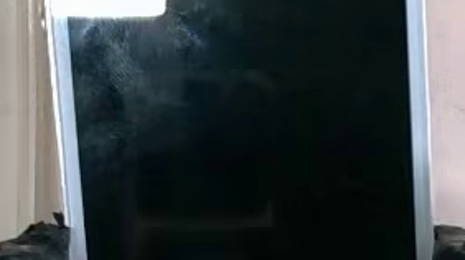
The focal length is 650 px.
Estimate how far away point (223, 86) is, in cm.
9.1
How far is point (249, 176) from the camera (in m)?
0.092
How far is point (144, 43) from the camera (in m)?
0.091
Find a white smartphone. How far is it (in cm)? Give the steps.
Position in the image: (238, 134)
Edges: (61, 169), (428, 154)
Apparent size = √((428 - 61)² + (169 - 154)²) = 367 px
Actual size ≈ 5.2 cm
Distance = focal length × actual size / apparent size = 650 × 5.2 / 367 = 9.2 cm
